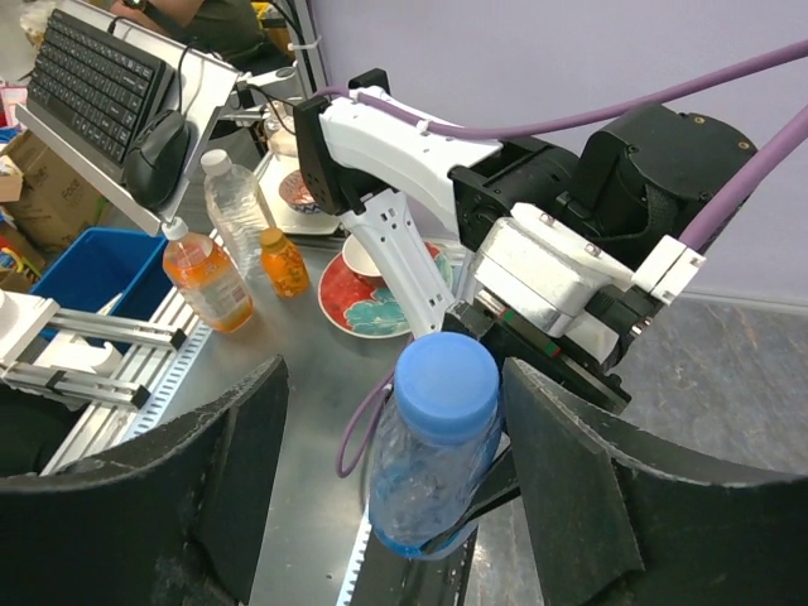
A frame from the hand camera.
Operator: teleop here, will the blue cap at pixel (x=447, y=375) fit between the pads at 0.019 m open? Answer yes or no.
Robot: No.
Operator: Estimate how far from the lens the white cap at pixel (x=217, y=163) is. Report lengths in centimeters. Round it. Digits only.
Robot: 71
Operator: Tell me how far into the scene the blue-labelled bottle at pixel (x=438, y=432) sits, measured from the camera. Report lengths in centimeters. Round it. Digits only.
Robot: 15
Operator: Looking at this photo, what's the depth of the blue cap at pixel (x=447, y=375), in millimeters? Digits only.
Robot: 149
